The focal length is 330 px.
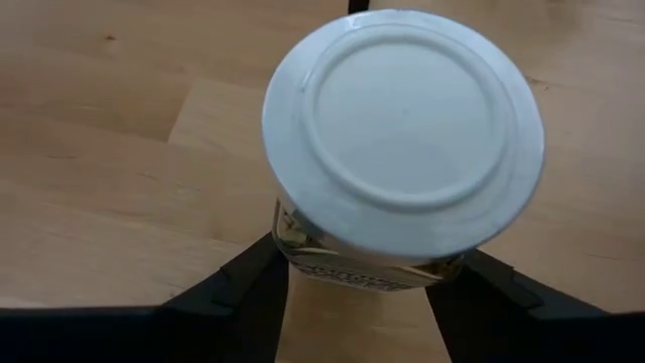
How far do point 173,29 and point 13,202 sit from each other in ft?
0.416

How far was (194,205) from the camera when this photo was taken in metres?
0.161

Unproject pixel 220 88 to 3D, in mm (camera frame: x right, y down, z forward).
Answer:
(-60, -53, 186)

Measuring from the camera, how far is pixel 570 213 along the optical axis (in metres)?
0.163

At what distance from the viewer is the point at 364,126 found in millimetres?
51

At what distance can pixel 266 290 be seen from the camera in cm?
7.3

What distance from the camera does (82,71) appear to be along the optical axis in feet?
0.618

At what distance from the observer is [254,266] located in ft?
0.242

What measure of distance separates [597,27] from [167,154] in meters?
0.272

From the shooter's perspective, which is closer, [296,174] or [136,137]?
[296,174]

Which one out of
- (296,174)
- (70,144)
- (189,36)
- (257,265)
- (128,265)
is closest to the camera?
(296,174)

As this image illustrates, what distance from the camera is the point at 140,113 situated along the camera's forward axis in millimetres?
179

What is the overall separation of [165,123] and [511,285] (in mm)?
175

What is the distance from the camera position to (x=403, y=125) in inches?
2.00

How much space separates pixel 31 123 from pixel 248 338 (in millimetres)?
193

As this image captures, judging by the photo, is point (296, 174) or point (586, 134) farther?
point (586, 134)

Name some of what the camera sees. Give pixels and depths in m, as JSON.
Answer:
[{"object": "amber jar", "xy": [404, 120], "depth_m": 0.051}]

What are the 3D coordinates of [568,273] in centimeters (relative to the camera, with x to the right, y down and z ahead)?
(11.5, 4.3, 15.2)
